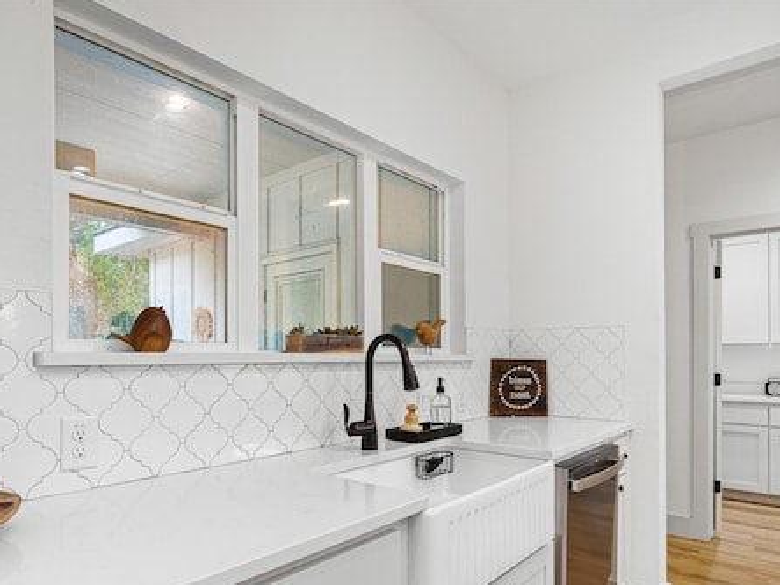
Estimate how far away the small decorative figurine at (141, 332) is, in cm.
145.1
